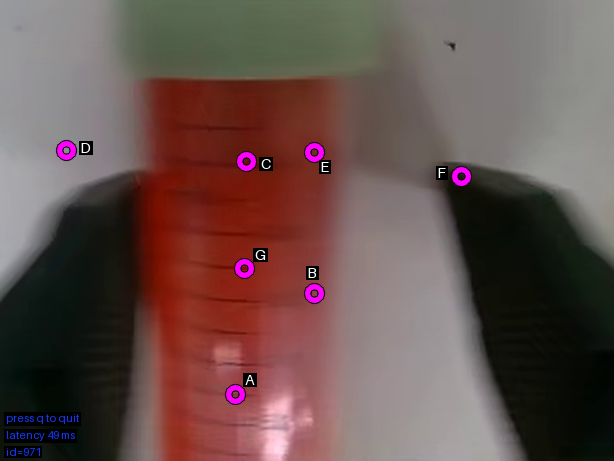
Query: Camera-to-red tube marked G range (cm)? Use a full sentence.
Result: The camera is separated from the red tube marked G by 9.9 cm.
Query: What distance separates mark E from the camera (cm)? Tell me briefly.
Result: From the lens, mark E is about 9.6 cm away.
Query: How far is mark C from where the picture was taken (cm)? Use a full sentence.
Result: The camera sees mark C at a depth of 9.2 cm.
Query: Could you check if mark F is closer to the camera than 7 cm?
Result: Nope.
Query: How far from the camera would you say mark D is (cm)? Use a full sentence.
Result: The distance between the lens and mark D is 10.9 cm.
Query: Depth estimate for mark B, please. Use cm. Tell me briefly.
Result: Mark B is at a depth of 10.6 cm.
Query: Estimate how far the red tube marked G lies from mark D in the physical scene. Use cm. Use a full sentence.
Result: The 3D distance between mark D and the red tube marked G comes to 3.7 cm.
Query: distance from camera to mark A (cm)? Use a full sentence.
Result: The distance between the camera and mark A comes out to 10.9 cm.
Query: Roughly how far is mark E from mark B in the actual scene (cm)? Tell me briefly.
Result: Mark E and mark B are 2.2 cm apart.
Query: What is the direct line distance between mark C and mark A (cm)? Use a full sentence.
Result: The estimated distance from mark A to mark C is 3.8 cm.
